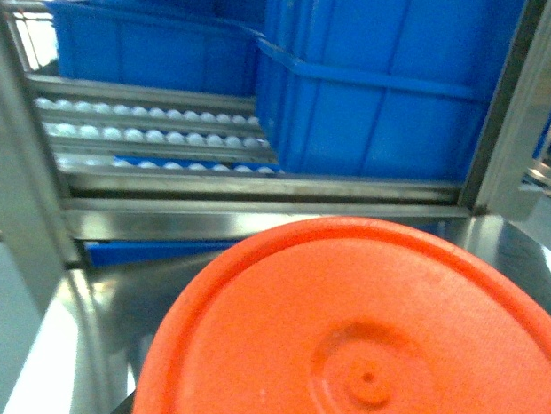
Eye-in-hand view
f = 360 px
Query: the depth at point (239, 73) (cm)?
Result: 92.9 cm
Query: Straight-line distance, point (33, 126) to point (133, 223) (cm)?
Result: 14.7 cm
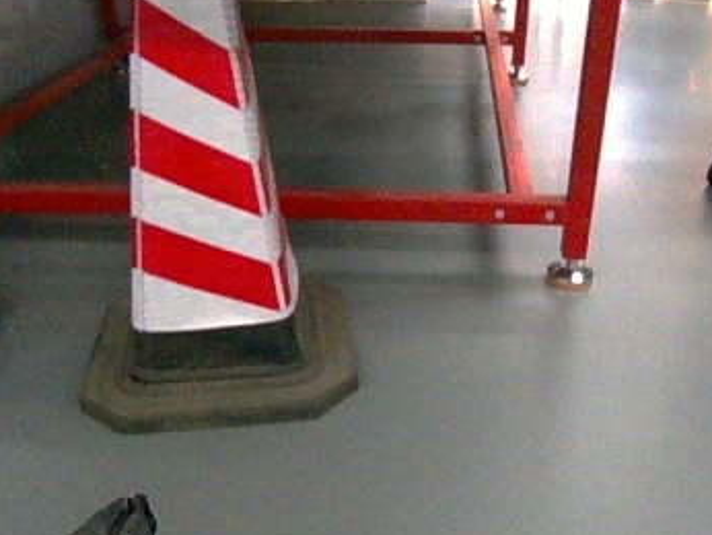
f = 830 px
Query: the depth at point (239, 373) (cm)?
Result: 108.9 cm
Query: Straight-line distance, point (70, 431) to point (595, 89) (cm)?
Result: 87.0 cm
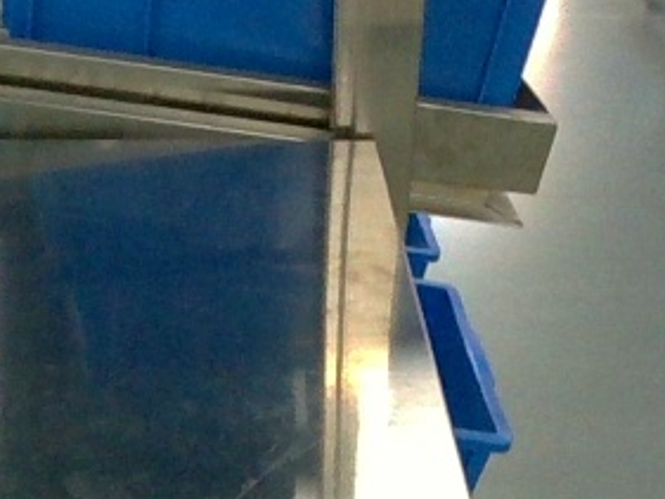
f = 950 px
Query: the depth at point (427, 419) (cm)?
Result: 45.0 cm
Query: Straight-line distance, point (29, 46) to point (453, 462) (cm)?
Result: 52.9 cm
